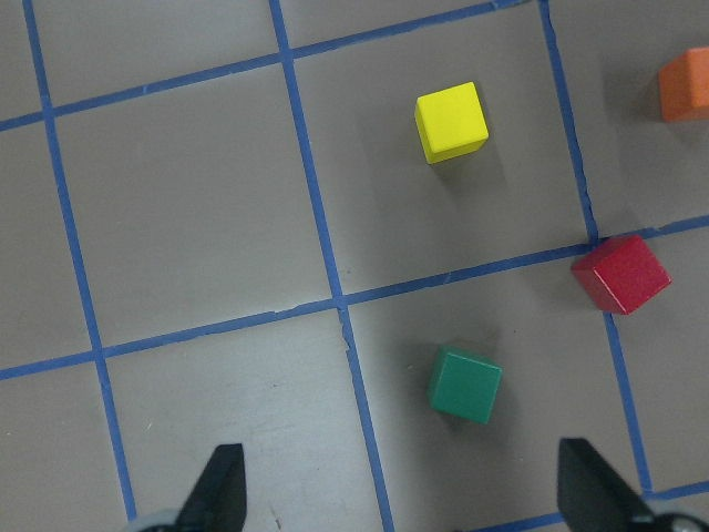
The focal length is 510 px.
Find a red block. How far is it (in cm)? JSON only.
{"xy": [622, 274], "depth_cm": 42.2}
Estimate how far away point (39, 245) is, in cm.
49.5
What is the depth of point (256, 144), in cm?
48.4
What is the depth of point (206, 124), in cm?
48.7
